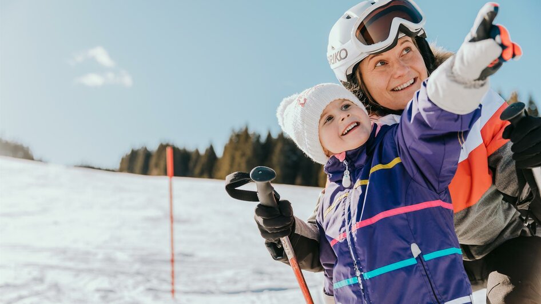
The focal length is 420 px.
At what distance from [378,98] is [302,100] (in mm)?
475

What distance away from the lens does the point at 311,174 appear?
35.3 metres

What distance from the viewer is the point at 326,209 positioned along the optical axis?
2004mm

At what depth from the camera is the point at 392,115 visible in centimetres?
210

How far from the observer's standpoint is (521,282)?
1.81 m

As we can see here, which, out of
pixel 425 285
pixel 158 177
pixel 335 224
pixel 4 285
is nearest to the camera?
pixel 425 285

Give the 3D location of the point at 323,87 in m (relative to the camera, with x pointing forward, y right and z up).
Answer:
(2.08, 0.26, 0.32)

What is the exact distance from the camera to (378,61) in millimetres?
2262

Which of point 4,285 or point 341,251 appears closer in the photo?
point 341,251

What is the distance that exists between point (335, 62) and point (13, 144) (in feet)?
171

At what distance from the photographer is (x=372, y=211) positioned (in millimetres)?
1636

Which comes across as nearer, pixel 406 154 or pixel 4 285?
pixel 406 154

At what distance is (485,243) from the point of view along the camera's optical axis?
2.06 metres

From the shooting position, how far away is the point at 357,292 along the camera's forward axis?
1660 millimetres

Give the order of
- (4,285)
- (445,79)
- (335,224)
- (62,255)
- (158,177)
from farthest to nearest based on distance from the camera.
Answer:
1. (158,177)
2. (62,255)
3. (4,285)
4. (335,224)
5. (445,79)

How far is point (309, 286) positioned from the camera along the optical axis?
193 inches

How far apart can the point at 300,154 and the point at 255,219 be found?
3330 centimetres

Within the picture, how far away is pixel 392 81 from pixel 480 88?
971mm

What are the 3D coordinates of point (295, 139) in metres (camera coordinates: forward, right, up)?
(2.15, 0.13, 0.06)

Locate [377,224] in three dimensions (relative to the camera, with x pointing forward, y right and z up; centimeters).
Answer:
(161, 41, -28)

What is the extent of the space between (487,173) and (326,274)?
880mm

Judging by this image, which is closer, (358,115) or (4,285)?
(358,115)

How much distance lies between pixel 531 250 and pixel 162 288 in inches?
156
